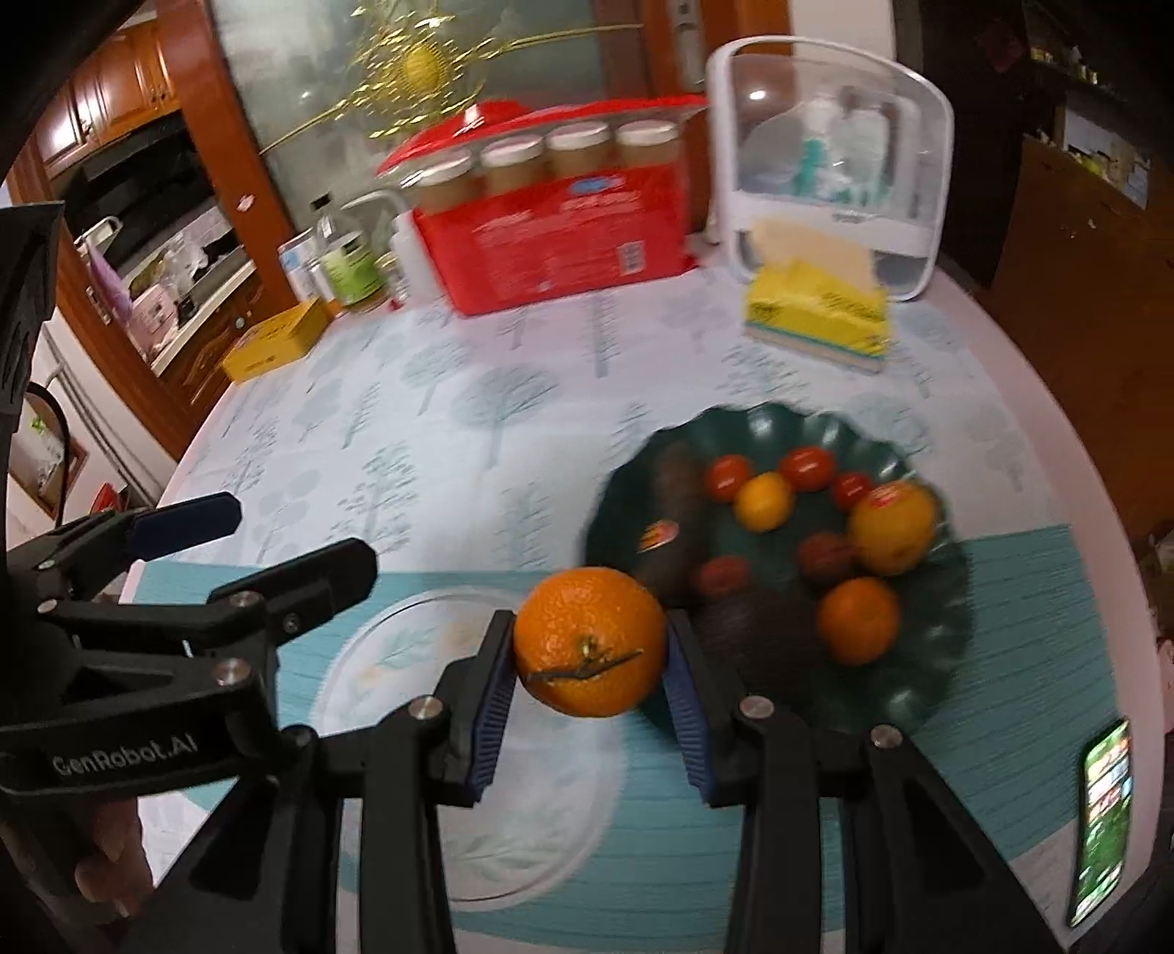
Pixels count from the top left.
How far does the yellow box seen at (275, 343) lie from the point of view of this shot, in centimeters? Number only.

50.0

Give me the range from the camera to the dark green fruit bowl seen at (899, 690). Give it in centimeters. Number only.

17.7

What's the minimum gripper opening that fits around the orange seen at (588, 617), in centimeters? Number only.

3.5

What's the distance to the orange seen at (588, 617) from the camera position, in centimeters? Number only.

9.7

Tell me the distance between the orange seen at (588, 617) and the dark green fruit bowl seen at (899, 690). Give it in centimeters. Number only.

19.3

